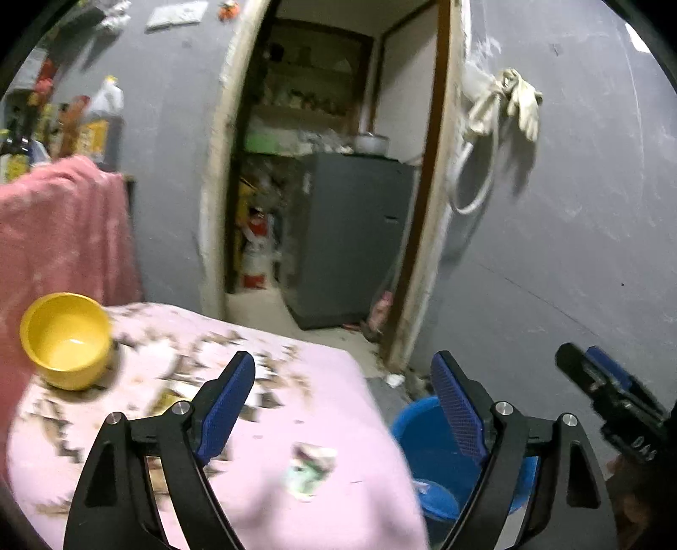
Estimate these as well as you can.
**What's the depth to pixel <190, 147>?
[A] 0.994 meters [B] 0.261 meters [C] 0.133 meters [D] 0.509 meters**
[D]

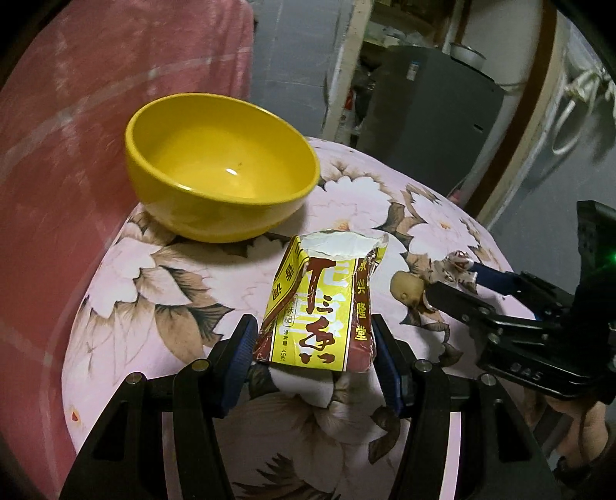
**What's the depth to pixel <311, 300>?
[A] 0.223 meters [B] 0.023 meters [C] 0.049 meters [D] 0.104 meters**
[D]

